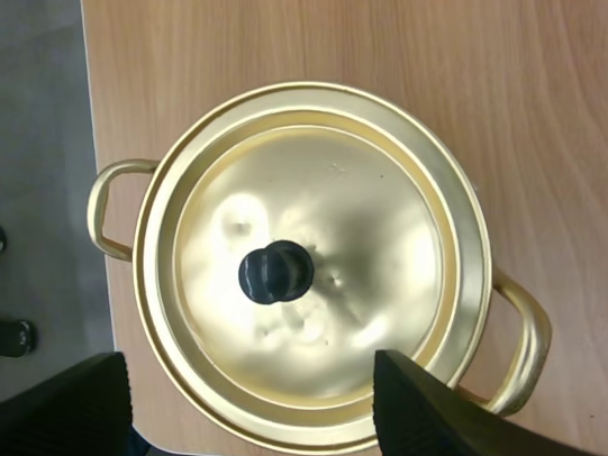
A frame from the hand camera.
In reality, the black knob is 2.2 cm wide.
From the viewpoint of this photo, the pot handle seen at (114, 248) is 21.8 cm away.
